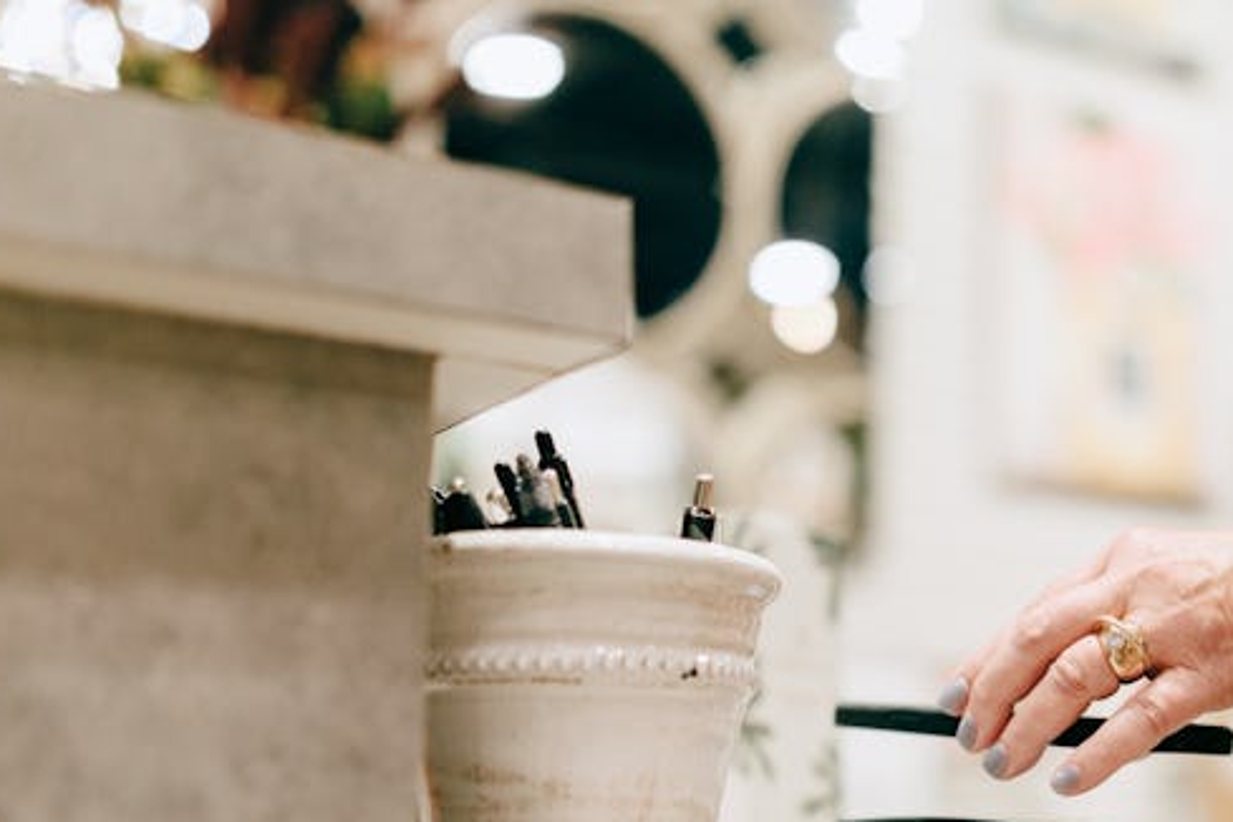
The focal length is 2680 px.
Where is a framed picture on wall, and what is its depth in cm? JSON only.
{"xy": [1098, 303], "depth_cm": 319.0}
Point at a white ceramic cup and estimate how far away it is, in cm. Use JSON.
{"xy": [583, 727], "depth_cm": 96.0}
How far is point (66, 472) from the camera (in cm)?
83.7
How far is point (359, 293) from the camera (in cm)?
84.7
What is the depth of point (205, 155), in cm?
83.1
